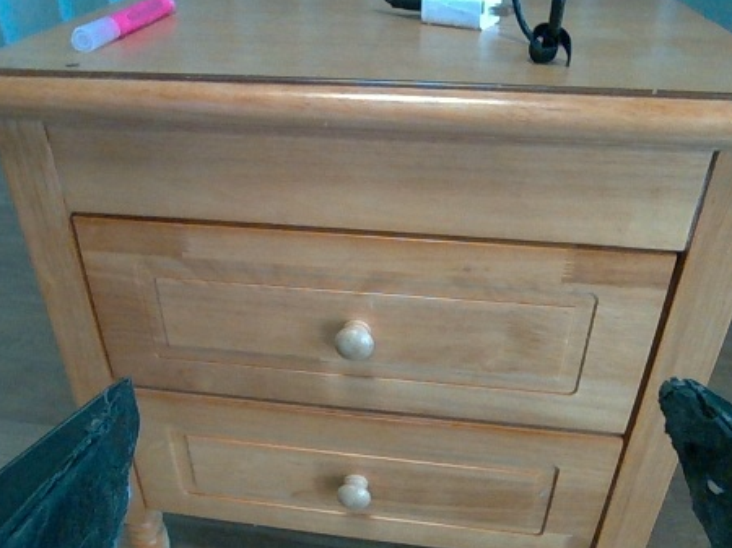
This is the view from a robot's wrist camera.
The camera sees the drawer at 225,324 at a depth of 44.0 centimeters.
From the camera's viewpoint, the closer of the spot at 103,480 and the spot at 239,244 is the spot at 103,480.
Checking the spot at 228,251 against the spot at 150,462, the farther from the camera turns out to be the spot at 150,462.
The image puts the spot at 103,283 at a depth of 43.4 centimeters.
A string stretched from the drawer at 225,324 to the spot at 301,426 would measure 10.3 centimeters.
